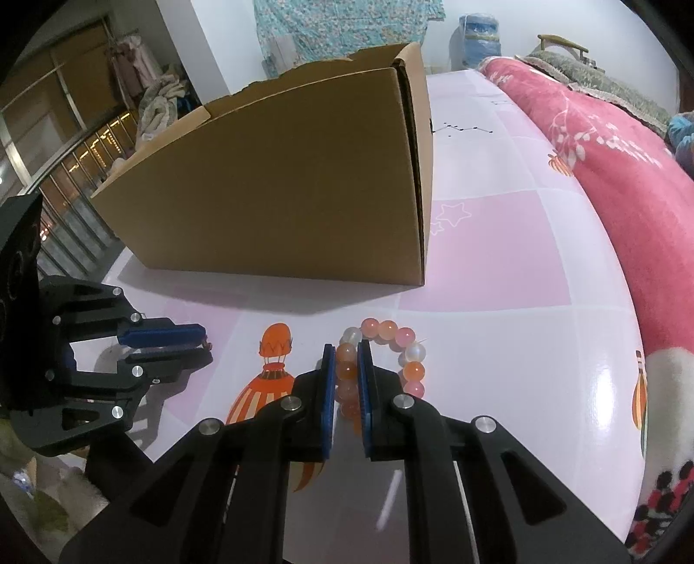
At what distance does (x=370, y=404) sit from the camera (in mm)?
79

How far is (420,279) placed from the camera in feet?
0.45

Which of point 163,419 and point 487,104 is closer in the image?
point 163,419

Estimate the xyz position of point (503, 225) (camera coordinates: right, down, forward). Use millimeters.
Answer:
(99, -39, 142)

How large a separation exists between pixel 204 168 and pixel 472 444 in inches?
6.07

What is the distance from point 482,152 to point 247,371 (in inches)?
10.01

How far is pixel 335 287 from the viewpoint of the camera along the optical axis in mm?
158

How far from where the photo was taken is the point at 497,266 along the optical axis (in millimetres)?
129

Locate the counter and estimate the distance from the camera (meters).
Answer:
(498,347), 0.105 meters

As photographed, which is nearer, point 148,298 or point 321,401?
point 321,401

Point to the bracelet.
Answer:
(406, 336)

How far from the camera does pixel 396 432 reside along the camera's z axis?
0.07m

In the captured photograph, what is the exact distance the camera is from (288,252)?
0.492 ft

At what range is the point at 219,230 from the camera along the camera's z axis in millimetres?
150

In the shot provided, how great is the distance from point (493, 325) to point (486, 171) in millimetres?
138

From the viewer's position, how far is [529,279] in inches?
4.55

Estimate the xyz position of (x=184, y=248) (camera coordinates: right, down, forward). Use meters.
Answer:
(-0.123, -0.031, 0.181)

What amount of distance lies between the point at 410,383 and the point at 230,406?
98 mm
